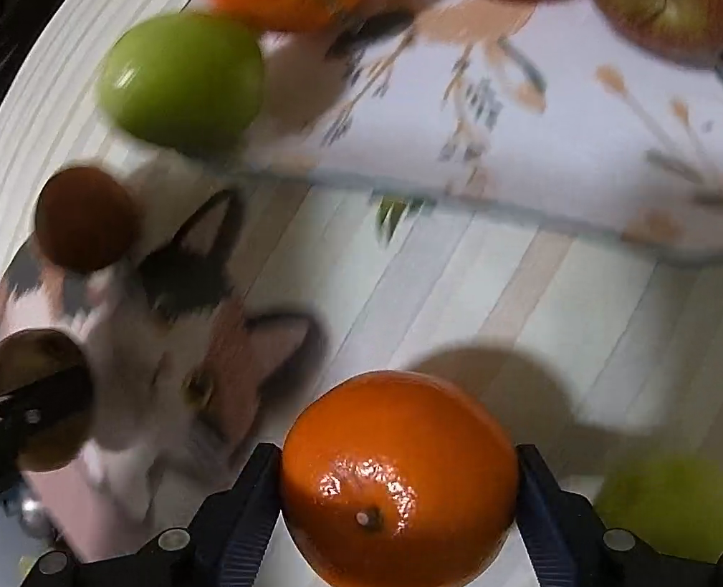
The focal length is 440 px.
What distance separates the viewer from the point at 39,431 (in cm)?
12.0

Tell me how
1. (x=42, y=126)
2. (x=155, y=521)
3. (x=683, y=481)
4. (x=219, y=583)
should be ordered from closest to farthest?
(x=219, y=583)
(x=683, y=481)
(x=155, y=521)
(x=42, y=126)

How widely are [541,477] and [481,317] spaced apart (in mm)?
58

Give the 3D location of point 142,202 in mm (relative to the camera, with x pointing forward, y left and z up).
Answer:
(198, 109, 47)

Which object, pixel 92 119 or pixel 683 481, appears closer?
pixel 683 481

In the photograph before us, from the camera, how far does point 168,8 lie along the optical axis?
0.230 meters

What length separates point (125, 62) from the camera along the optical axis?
0.118 meters

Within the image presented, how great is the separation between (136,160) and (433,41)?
0.158m

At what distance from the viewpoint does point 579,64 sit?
5.04 inches

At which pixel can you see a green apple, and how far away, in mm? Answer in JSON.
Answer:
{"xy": [183, 79], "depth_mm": 120}

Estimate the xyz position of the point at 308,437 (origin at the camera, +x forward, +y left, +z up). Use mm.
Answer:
(96, 12, -32)

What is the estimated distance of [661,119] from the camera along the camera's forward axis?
0.115 metres

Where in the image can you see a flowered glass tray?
[576, 140]

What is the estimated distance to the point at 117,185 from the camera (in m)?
0.173

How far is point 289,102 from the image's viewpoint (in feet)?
0.541

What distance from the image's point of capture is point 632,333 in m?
0.118

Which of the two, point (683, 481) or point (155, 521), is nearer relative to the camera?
point (683, 481)

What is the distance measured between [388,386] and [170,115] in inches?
4.25
